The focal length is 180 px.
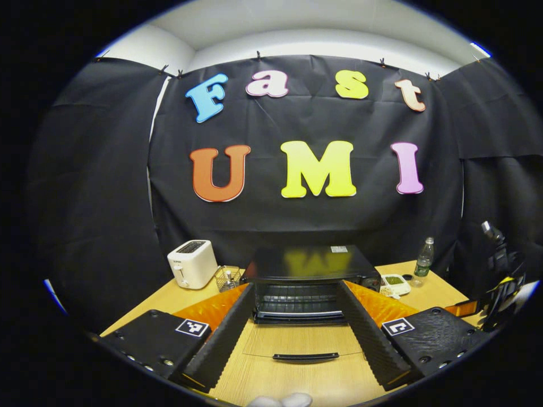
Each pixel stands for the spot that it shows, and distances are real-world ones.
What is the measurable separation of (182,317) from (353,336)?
0.477 meters

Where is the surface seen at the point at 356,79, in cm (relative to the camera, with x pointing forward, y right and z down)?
(74.8, 46.4, -86.2)

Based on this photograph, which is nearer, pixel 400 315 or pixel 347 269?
pixel 400 315

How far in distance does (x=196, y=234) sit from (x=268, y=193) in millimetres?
455

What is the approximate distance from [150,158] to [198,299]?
86.4 cm

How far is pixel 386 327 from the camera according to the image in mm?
55

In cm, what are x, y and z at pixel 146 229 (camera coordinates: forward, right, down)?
(82.1, -70.4, 15.6)

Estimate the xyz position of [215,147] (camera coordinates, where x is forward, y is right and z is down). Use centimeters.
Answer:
(87.1, -30.1, -32.6)

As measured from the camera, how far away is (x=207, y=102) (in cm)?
86.2

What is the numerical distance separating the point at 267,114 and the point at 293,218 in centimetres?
61.0

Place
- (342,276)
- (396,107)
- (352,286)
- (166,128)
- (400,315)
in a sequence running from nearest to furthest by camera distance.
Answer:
(400,315), (352,286), (342,276), (396,107), (166,128)

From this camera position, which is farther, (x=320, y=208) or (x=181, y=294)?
(x=320, y=208)

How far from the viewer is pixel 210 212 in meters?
0.871

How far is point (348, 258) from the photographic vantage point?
0.446 meters

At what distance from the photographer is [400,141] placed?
729mm

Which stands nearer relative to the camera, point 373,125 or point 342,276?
point 342,276

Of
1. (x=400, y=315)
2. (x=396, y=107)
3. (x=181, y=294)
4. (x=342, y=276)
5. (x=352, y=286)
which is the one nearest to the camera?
(x=400, y=315)

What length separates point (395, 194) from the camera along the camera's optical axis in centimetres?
73.3

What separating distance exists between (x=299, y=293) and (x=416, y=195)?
2.608 ft

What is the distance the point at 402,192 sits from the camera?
0.729m

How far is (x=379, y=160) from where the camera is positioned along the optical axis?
0.757 meters

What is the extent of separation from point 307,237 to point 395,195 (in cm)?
49.9

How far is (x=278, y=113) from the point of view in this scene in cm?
81.6
